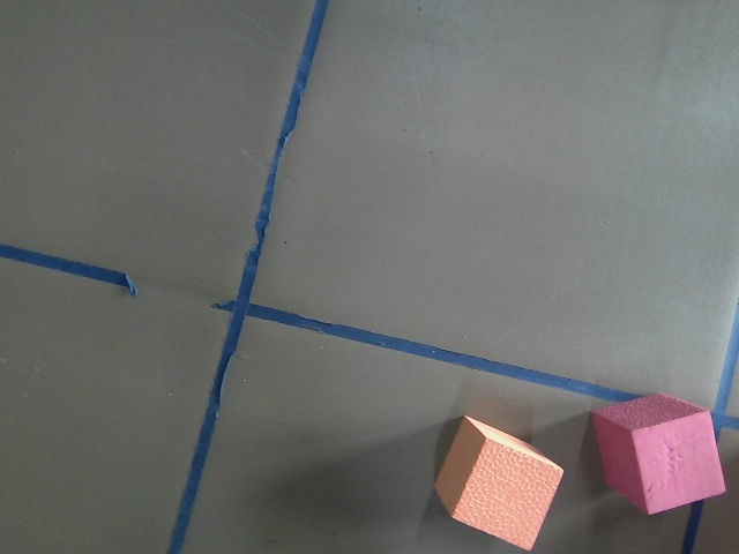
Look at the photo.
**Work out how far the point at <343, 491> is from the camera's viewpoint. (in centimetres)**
About 41.3 centimetres from the camera.

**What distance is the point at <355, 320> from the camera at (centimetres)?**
It's about 41.7 centimetres away.

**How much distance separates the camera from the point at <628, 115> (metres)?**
Approximately 0.435 metres.

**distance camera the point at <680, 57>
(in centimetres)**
Somewhere near 43.9 centimetres.

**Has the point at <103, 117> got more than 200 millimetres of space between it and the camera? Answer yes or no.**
yes

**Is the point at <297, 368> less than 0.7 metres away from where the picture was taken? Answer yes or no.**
yes

